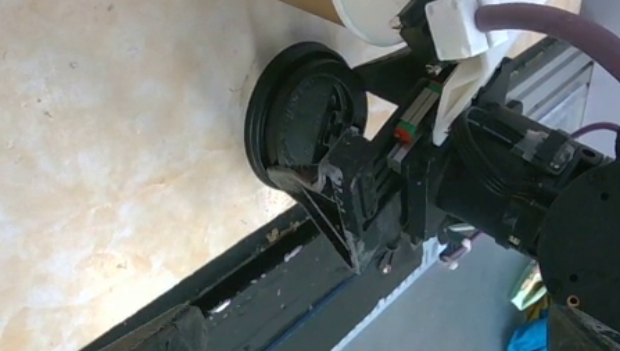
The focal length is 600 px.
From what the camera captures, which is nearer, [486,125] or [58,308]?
[486,125]

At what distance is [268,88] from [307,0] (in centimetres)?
9.5

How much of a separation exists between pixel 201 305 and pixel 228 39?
15.6cm

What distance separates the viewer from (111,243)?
303 millimetres

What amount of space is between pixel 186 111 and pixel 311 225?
0.476 ft

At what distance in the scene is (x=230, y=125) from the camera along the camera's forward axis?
1.102ft

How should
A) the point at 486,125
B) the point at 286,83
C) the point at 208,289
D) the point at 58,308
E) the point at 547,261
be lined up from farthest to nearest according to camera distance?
the point at 208,289 > the point at 286,83 > the point at 58,308 > the point at 486,125 > the point at 547,261

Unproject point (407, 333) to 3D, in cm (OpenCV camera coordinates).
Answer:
(9.8, 15.8, 58.4)

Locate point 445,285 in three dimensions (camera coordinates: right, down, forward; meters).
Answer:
(0.145, 0.116, 0.619)

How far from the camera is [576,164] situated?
0.242 meters

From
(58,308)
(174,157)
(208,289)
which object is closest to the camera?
(58,308)

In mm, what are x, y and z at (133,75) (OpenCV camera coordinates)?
(-78, -44, 284)

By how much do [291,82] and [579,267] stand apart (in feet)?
0.672

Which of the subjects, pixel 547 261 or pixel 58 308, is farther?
pixel 58 308

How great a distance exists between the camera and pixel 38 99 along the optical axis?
0.840ft

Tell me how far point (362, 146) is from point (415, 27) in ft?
0.168

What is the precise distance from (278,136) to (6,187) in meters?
0.138

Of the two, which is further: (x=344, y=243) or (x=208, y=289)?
(x=208, y=289)

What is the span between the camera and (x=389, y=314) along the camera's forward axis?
1.775 ft

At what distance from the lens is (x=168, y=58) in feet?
0.966

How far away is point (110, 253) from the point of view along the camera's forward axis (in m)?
0.304

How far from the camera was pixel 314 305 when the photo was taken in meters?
0.449

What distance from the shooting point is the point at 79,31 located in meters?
0.260
